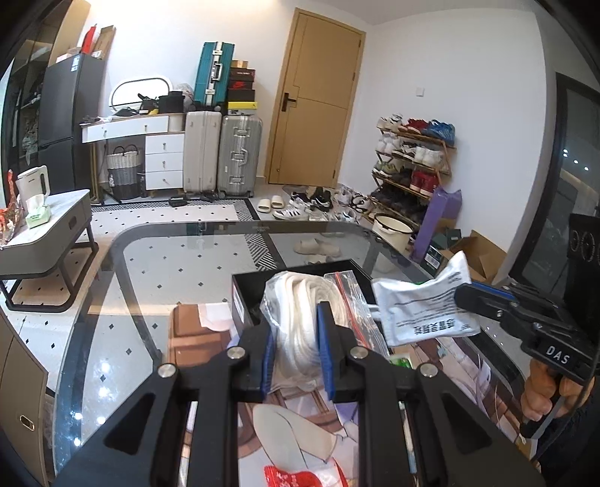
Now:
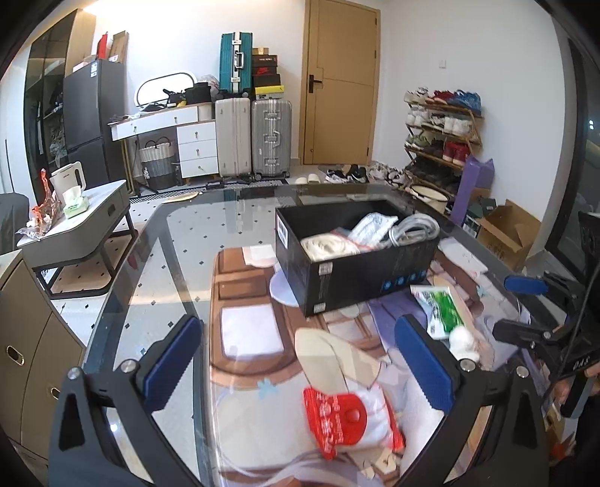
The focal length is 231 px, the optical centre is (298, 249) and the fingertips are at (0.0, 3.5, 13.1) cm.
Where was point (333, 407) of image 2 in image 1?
[291, 485]
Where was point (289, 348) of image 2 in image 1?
[248, 424]
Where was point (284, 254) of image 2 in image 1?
[241, 325]
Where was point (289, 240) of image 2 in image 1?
[245, 317]
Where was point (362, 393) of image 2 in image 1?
[318, 470]
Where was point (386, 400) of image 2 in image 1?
[340, 472]
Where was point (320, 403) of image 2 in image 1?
[279, 481]
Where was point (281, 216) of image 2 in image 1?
[236, 285]
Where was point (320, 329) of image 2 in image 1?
[277, 404]
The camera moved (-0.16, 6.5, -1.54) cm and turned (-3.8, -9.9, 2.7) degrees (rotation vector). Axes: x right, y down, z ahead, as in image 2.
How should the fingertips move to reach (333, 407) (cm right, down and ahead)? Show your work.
Match in image 1: (291, 485)
Lens distortion: too large to triangulate
Estimated depth ~ 13.3 cm
Right of the camera ~ 2.4 cm
Down from the camera ~ 11.1 cm
From the fingertips = (right, down, depth) - fingertips = (2.4, 11.1, 13.3) - (0.0, 3.5, 13.1) = (2.4, 7.6, 0.2) cm
Is that point where the fingertips would close? no
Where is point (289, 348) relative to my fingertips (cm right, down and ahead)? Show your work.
Match in image 1: (248, 424)
Lens distortion: too large to triangulate
Estimated depth ~ 20.1 cm
Right of the camera ~ -0.9 cm
Down from the camera ~ 9.2 cm
From the fingertips = (right, down, depth) - fingertips = (-0.9, 9.2, 20.1) - (0.0, 3.5, 13.1) = (-0.9, 5.7, 7.0) cm
Is that point where the fingertips would close? no
